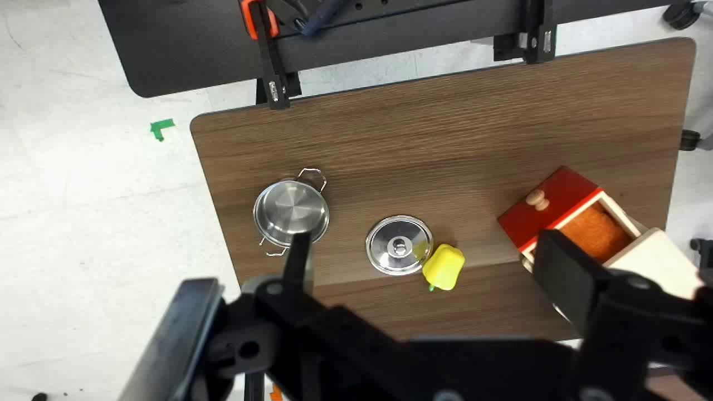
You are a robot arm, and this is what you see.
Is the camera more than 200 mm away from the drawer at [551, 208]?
yes
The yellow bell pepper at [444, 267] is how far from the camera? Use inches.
It's about 22.9 in away.
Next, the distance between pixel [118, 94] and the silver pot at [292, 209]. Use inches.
Roughly 38.3 in in a straight line.
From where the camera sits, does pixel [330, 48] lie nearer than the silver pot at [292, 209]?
yes
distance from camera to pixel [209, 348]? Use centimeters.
I'd say 9.6 cm.
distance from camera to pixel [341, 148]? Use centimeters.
It's about 54.0 cm away.
